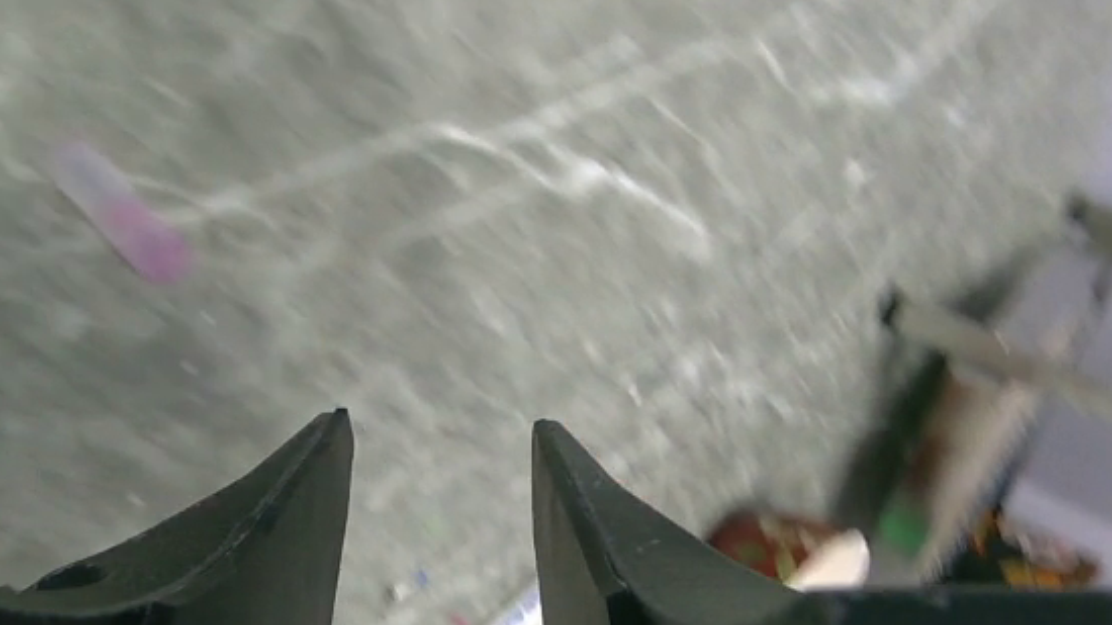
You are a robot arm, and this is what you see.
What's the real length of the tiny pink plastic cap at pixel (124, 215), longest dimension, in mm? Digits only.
43
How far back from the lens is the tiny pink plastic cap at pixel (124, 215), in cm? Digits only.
19.2
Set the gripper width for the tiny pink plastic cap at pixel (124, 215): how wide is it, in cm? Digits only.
1.3
